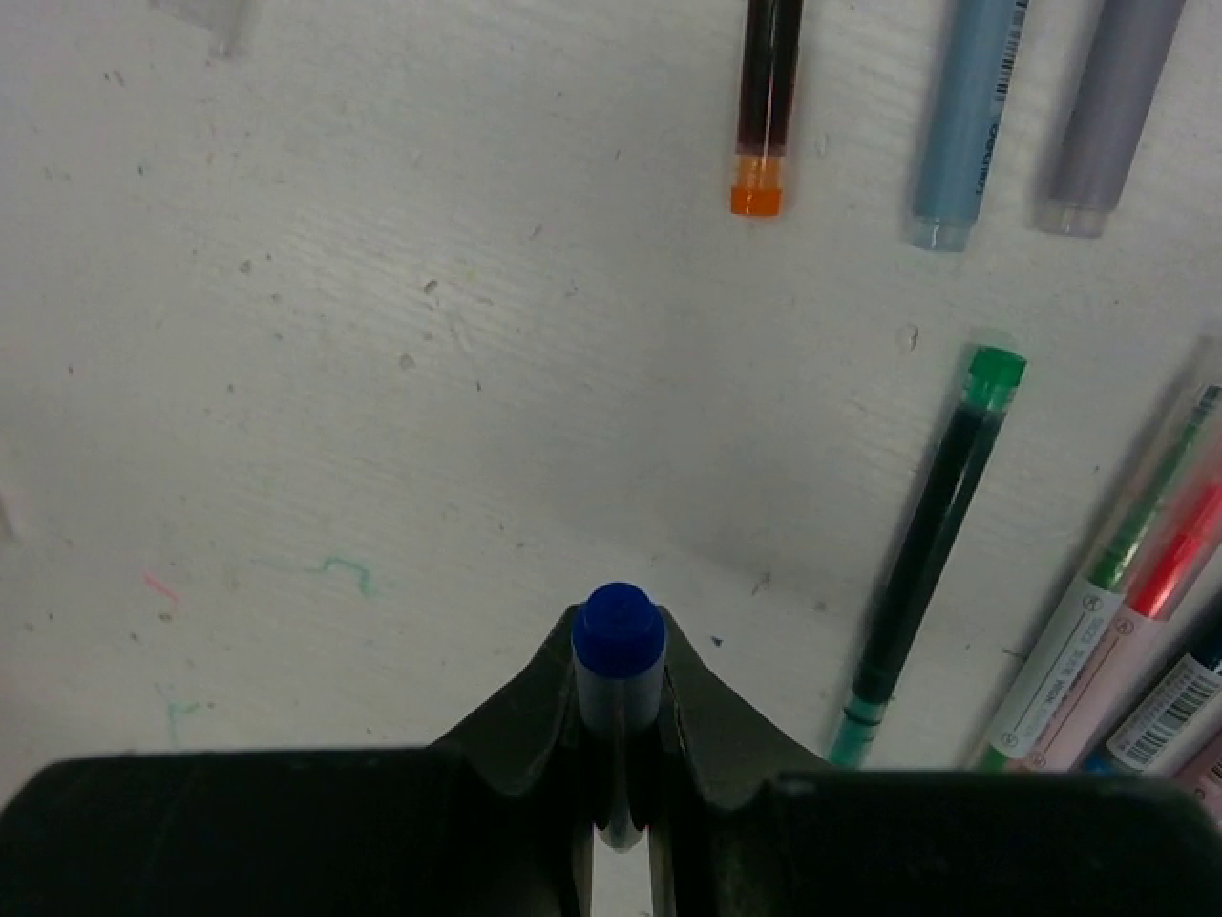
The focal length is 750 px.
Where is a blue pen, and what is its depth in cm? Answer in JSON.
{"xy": [965, 81], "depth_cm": 12.4}
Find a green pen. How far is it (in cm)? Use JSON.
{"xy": [1089, 606], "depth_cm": 15.7}
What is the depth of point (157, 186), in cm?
16.3
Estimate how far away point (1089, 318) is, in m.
0.142
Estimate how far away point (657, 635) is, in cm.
9.5
